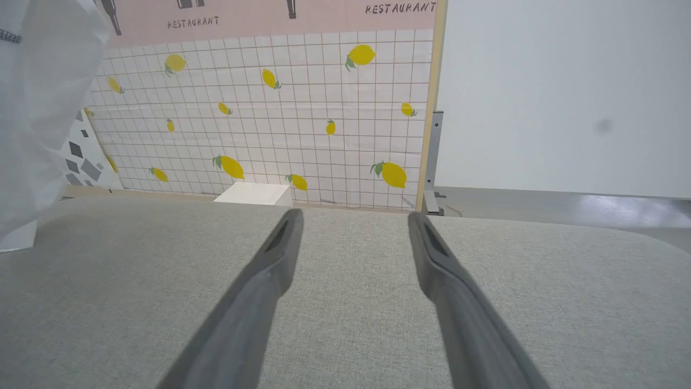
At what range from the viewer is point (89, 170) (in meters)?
1.147

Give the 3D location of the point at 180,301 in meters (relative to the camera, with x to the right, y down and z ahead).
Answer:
(-0.161, 0.105, 0.255)

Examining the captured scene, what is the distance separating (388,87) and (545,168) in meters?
0.666

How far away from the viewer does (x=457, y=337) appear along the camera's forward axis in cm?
6.6

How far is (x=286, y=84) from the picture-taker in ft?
2.646

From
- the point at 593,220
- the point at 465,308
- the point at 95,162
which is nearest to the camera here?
the point at 465,308

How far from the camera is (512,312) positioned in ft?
0.754

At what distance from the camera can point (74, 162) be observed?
1.137 meters

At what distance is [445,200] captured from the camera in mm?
1099

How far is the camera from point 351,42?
71.9 centimetres

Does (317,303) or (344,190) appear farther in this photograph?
(344,190)

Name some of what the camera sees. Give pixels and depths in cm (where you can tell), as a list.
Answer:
- lemon-patterned panel (269, 107): 85.3 cm
- small white box (253, 193): 93.6 cm
- garment (37, 107)

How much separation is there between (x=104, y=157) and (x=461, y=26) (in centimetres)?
144.8

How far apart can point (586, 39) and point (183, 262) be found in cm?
113.5

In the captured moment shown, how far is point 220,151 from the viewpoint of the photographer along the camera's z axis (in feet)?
3.188

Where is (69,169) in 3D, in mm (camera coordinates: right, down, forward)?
(-1261, -109, 1162)

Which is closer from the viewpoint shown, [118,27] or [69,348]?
[69,348]

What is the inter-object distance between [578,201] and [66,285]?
1.408 metres
